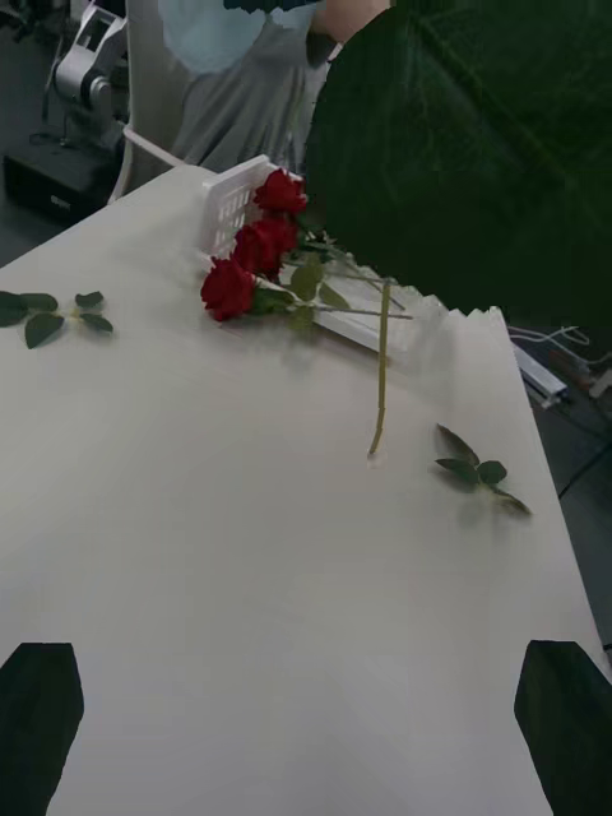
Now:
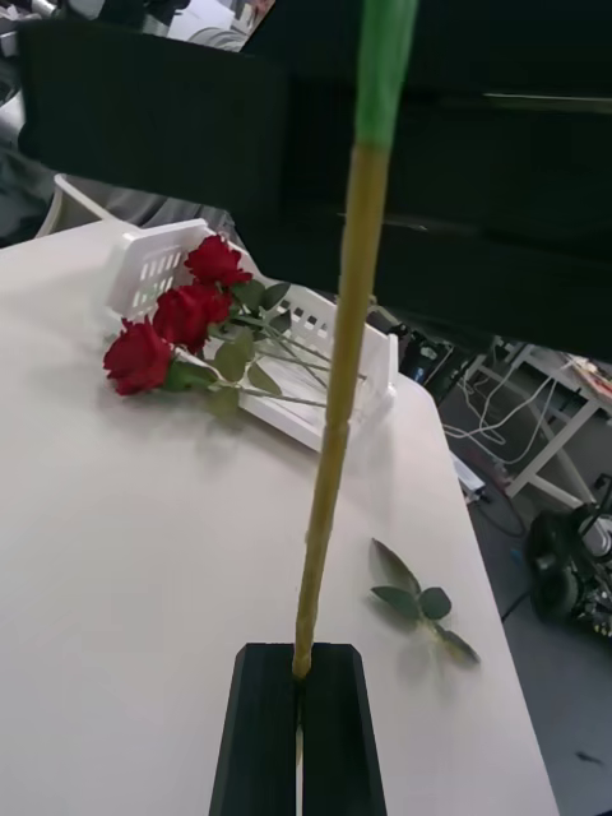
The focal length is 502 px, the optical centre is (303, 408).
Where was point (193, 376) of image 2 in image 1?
[273, 300]
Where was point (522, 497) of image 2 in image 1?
[606, 397]
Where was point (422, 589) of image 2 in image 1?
[481, 462]
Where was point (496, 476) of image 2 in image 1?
[579, 377]
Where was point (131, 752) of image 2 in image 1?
[265, 558]
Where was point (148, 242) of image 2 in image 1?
[223, 186]
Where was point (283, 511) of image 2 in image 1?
[358, 405]
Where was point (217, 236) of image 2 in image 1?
[279, 170]
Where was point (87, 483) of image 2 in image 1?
[205, 390]
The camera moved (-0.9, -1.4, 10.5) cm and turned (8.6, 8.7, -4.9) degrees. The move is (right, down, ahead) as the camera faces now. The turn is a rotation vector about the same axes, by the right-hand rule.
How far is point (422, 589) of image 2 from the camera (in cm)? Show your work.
Same point in image 1: (481, 462)
Lens distortion: small
Without the rotation = (481, 462) rotated by (-8.6, -8.7, 4.9) degrees = (395, 548)
Shift in y = 548 − 589 = -41 px
Pixels from centre = 548 − 408 = 140 px
Depth = (focal length × move down − pixels from centre × move ahead) / shift = (502 × (-1.4) − 140 × 10.5) / (-41) = (-702.8 − 1470) / (-41) = -2172.8 / (-41) = 53.0 cm
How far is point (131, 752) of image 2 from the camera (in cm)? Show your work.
Same point in image 1: (265, 558)
Lens distortion: too large to triangulate
Estimated depth ≈ 27.9 cm
